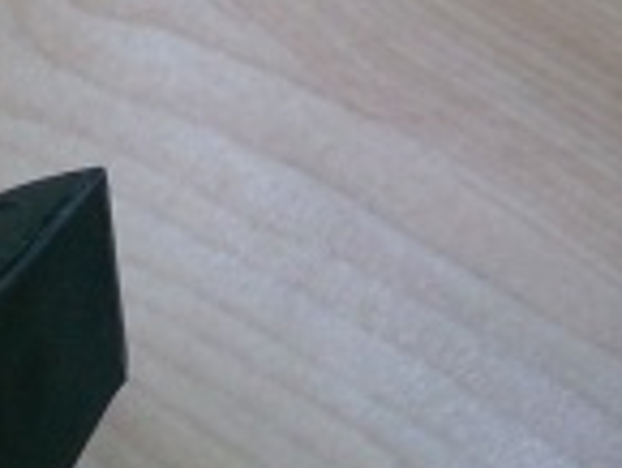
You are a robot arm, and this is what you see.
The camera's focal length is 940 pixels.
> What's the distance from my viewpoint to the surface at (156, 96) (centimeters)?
approx. 15.8 centimeters
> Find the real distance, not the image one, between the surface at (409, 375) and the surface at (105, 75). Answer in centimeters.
approx. 7.3 centimeters
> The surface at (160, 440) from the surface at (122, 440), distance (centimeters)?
approx. 0.5 centimeters
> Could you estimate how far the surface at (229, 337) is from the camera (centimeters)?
approx. 14.0 centimeters
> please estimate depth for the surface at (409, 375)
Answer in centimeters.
approx. 13.3 centimeters
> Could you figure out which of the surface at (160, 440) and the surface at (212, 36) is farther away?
the surface at (212, 36)
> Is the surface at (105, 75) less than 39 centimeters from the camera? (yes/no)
yes
